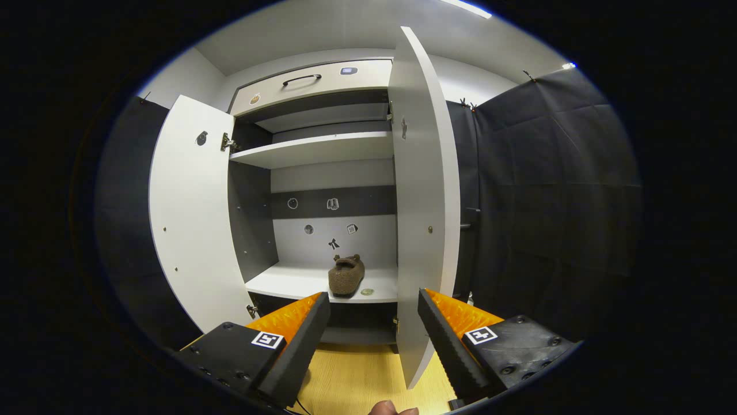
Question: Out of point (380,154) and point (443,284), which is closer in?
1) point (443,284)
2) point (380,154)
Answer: 1) point (443,284)

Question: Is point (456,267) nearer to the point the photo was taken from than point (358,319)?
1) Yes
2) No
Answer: 1) Yes

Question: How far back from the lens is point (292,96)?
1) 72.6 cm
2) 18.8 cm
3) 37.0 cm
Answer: 3) 37.0 cm

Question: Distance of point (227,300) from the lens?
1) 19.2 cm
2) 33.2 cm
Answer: 2) 33.2 cm

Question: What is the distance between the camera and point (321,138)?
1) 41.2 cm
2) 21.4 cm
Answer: 1) 41.2 cm

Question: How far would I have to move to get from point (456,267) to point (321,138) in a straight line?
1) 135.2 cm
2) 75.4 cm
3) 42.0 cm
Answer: 3) 42.0 cm

